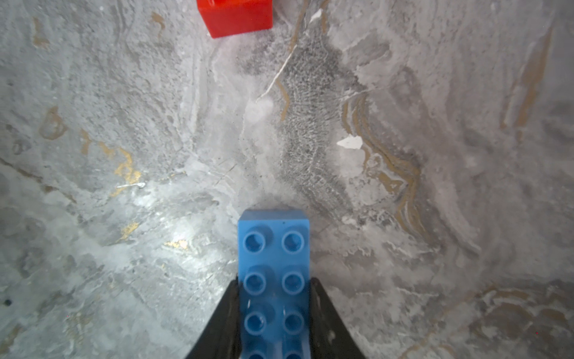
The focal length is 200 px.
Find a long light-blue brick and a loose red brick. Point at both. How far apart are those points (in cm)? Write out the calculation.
Long light-blue brick: pixel (273, 249), depth ≈ 8.6 cm
Loose red brick: pixel (235, 16), depth ≈ 9.1 cm
Difference across the image ≈ 9.8 cm
Depth difference = 9.1 - 8.6 = 0.5 cm
Straight-line distance = sqrt(difference across the image^2 + depth difference^2) = sqrt(9.8^2 + 0.5^2) = 9.8 cm
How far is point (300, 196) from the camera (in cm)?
10.8
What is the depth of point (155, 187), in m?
0.11
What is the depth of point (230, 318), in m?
0.07
